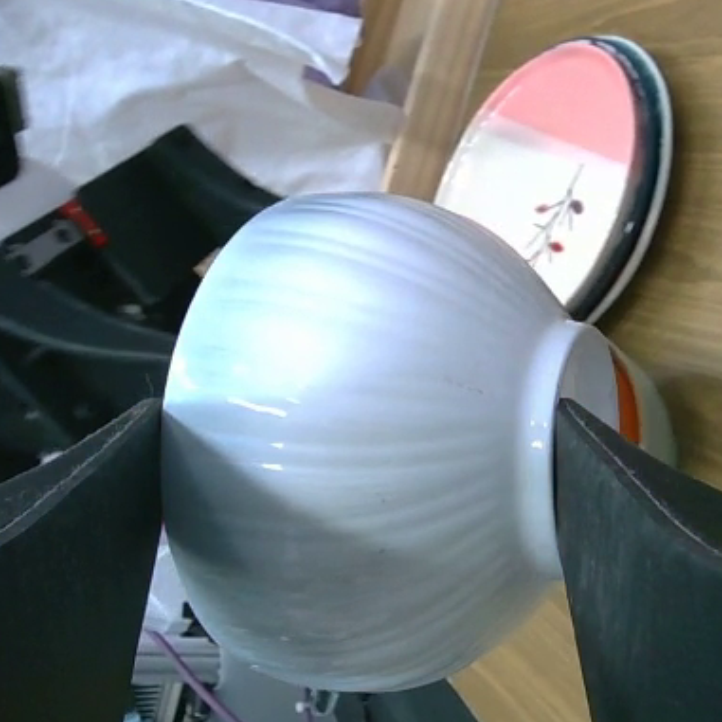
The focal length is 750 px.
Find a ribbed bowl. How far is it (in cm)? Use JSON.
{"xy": [361, 393], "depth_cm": 13.0}
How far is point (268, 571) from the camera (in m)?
0.131
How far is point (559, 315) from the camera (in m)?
0.154
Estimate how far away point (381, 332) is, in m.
0.134
